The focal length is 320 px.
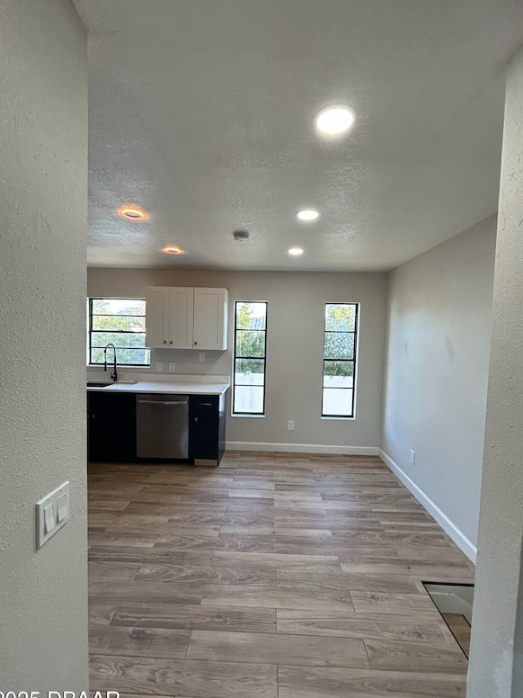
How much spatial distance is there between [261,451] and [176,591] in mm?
2532

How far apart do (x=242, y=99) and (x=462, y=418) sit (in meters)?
2.58

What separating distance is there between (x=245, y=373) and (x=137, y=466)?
5.85 ft

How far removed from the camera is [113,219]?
2448 millimetres

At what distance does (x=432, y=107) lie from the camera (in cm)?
115

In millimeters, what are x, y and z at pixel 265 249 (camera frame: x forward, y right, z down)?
(3194, 42, -996)

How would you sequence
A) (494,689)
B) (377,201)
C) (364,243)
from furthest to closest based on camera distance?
(364,243), (377,201), (494,689)

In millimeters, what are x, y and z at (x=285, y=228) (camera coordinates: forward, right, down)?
(2544, 192, -959)

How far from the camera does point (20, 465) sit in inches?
27.9

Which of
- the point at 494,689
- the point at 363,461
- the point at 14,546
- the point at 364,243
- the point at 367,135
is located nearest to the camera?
the point at 14,546

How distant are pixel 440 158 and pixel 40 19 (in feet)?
5.10

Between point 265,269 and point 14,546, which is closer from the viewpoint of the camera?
point 14,546

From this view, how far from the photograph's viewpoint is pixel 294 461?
4.08m

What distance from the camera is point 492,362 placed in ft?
3.31

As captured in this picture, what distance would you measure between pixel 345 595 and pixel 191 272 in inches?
149

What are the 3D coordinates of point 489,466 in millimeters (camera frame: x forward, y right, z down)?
(1000, 724, 374)

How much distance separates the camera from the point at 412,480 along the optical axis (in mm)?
3292

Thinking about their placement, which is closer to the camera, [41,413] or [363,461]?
[41,413]

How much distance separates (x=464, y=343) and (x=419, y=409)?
3.19 ft

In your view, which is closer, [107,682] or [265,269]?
[107,682]

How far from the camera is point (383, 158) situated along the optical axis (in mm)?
1501

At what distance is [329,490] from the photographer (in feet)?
10.9

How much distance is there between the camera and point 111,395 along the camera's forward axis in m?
3.77
